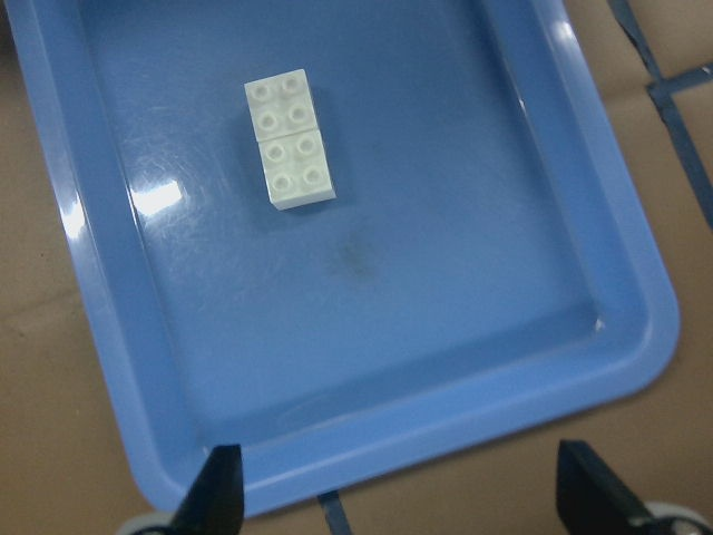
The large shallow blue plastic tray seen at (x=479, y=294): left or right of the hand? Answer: right
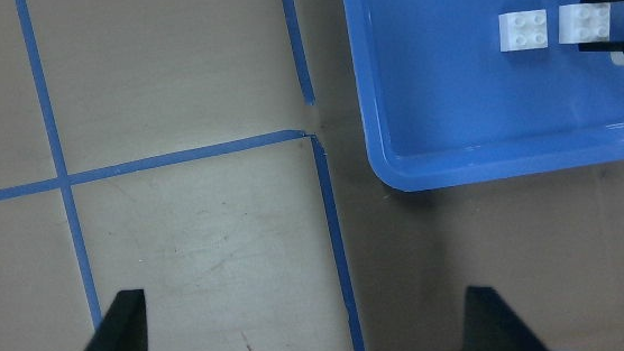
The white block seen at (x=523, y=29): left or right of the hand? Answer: right
